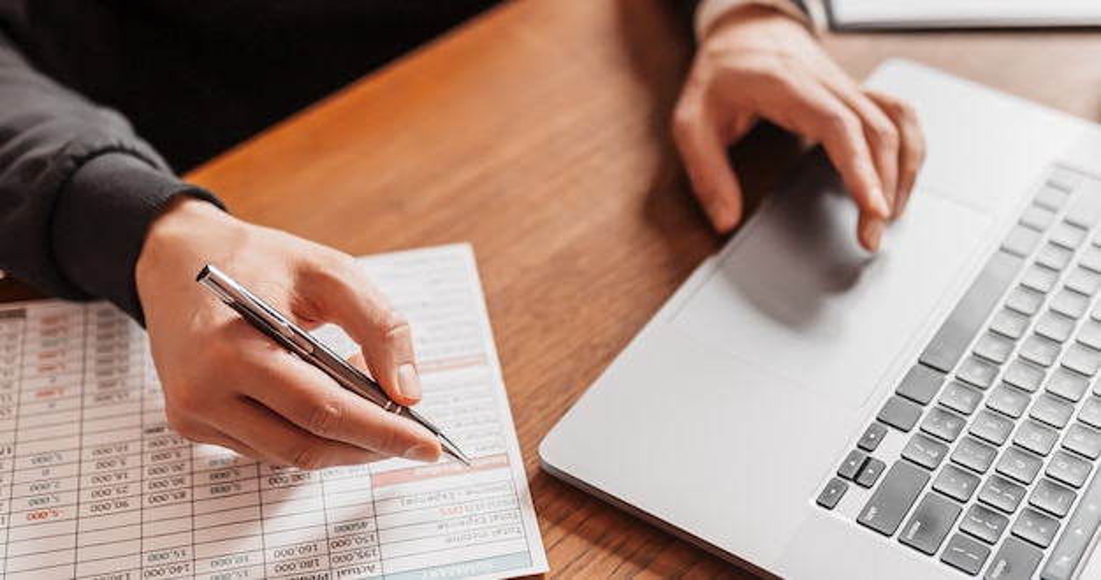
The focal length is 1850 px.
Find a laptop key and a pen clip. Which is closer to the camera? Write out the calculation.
Laptop key: at (971, 311), depth ≈ 86.3 cm
Pen clip: at (252, 306), depth ≈ 75.9 cm
Comparison: 75.9 < 86.3
Answer: pen clip
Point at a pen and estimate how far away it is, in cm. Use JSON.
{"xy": [312, 352], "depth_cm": 76.8}
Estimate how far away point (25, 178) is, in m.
0.873
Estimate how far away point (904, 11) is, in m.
1.061
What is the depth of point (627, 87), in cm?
102.0
